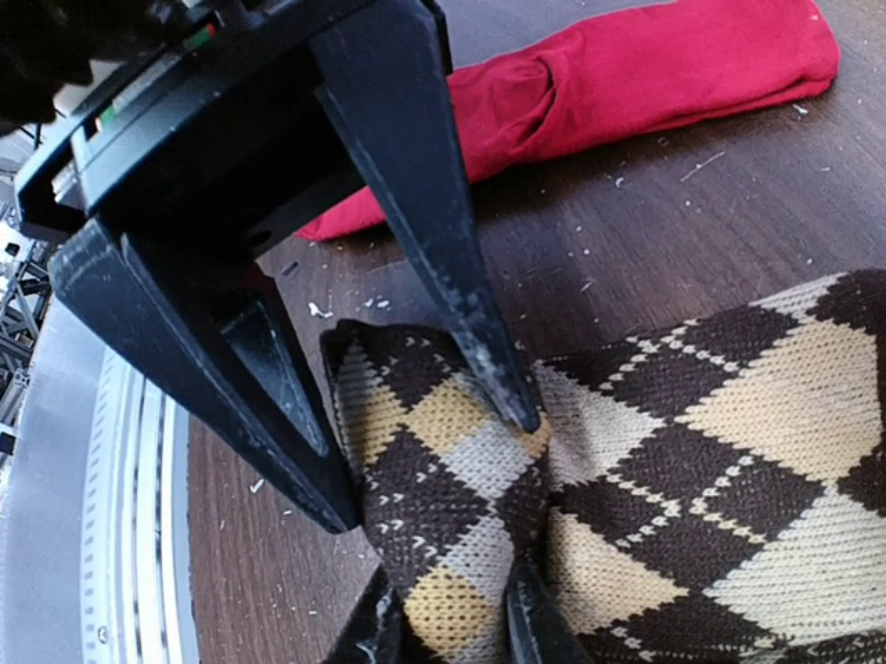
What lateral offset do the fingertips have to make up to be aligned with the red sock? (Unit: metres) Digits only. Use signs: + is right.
+0.063

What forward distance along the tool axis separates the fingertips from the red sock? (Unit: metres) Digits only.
0.104

